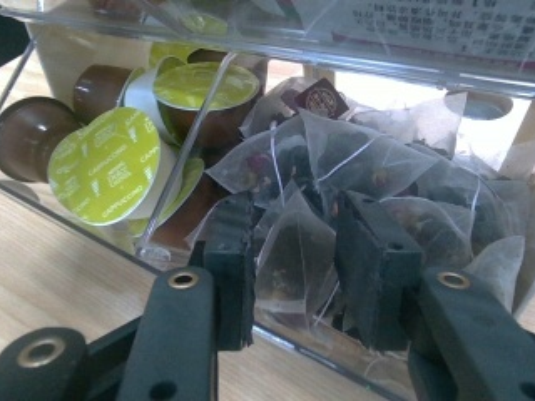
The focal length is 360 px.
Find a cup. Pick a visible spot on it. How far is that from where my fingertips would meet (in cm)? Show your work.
Where the fingertips would meet: pixel (293, 221), depth ≈ 11.2 cm
Cup: pixel (35, 122), depth ≈ 19.6 cm
Forward = object depth − fingertip depth = 19.6 − 11.2 = 8.4 cm
Right of the fingertips ≈ -13.3 cm
Down from the fingertips ≈ -4.8 cm
Total distance = √(forward² + right² + down²) = √(8.4² + (-13.3)² + (-4.8)²) = 16.4 cm
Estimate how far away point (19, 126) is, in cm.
19.4
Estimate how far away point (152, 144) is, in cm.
14.8
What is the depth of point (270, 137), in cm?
16.7
